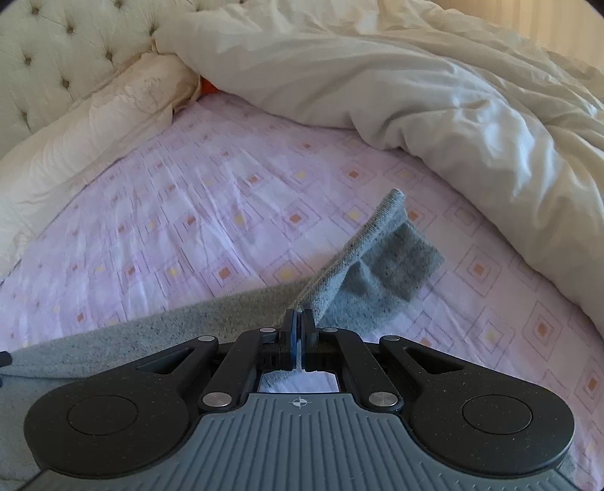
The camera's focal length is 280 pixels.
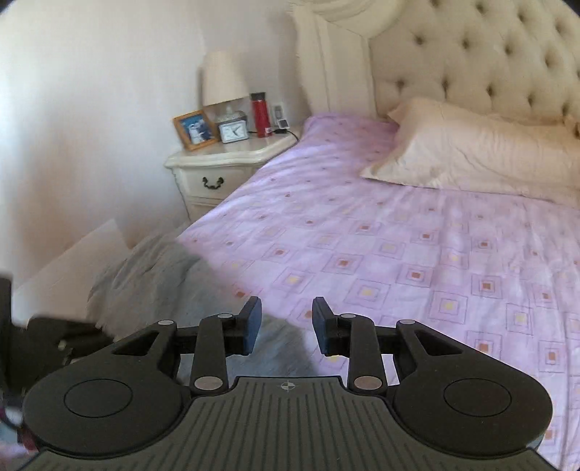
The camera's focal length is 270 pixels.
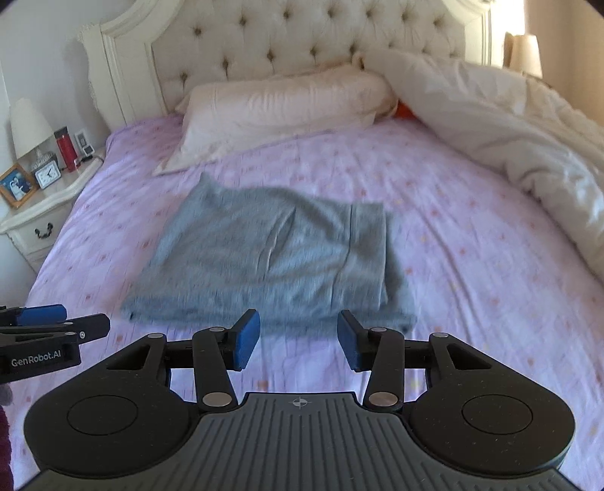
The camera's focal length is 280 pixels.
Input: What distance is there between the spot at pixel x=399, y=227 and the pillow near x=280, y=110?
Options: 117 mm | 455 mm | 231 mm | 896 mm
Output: 455 mm
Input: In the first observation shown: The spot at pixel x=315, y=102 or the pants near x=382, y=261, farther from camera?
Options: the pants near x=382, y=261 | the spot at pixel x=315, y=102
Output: the spot at pixel x=315, y=102
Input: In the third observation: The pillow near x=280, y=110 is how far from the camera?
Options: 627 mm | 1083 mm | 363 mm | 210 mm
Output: 627 mm
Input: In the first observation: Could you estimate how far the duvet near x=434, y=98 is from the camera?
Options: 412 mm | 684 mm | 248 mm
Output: 248 mm
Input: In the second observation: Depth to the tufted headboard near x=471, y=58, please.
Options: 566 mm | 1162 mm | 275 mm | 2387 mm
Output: 566 mm
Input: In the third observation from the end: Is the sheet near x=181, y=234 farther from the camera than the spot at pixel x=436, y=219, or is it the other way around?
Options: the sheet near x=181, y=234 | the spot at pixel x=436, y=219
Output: the sheet near x=181, y=234
